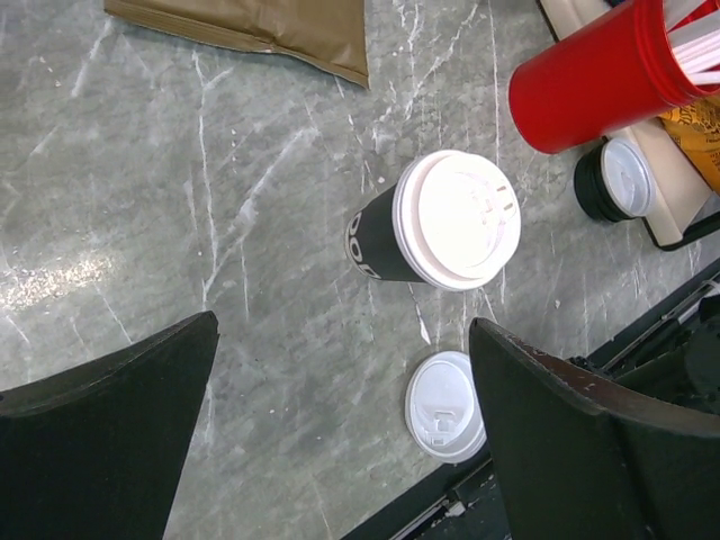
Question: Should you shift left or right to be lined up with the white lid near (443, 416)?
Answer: Right

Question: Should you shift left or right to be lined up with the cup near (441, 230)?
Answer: Right

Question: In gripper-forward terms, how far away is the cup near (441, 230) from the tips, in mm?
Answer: 106 mm

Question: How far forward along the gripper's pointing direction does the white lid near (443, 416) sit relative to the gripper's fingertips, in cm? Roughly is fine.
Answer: 7 cm

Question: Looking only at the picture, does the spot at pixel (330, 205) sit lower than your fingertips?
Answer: No

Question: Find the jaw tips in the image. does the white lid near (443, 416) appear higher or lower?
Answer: Lower

